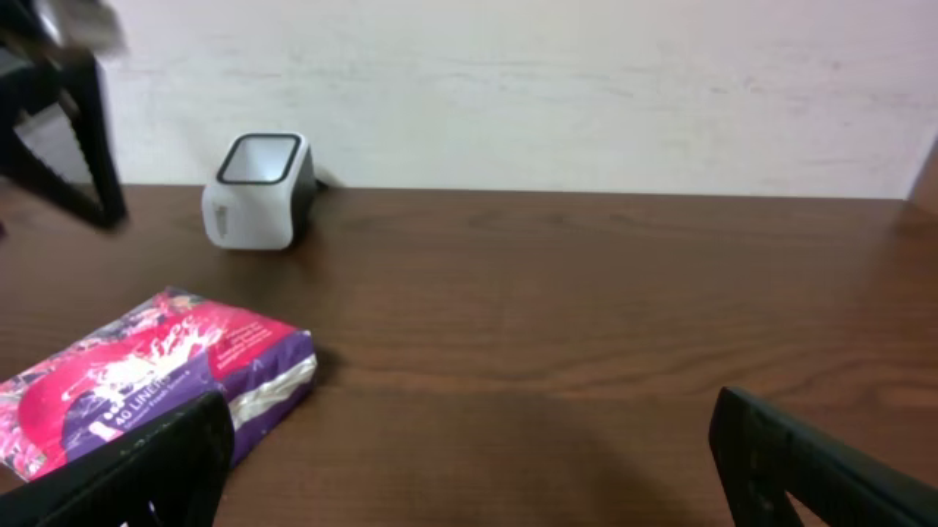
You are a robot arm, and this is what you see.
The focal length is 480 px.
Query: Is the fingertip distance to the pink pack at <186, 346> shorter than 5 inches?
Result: no
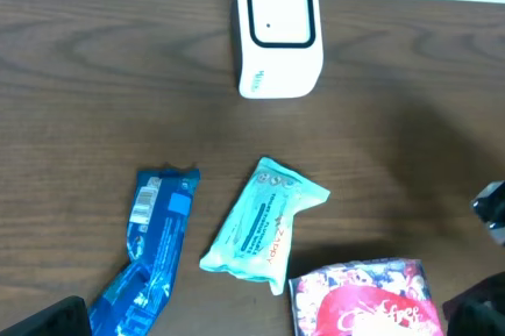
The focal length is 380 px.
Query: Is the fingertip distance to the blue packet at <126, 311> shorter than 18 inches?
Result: yes
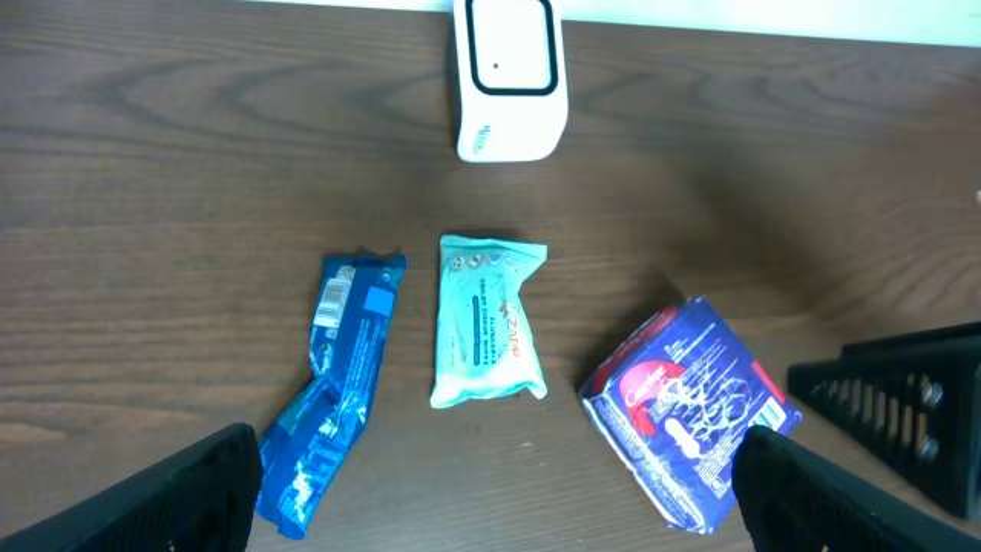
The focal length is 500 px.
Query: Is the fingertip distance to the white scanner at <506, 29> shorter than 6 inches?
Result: no
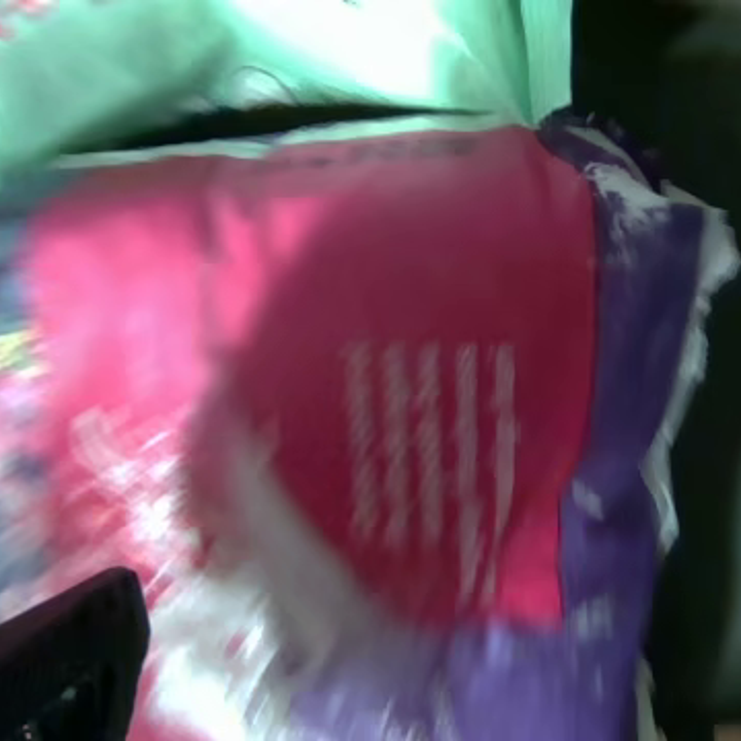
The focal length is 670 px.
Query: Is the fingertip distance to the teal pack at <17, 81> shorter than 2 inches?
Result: no
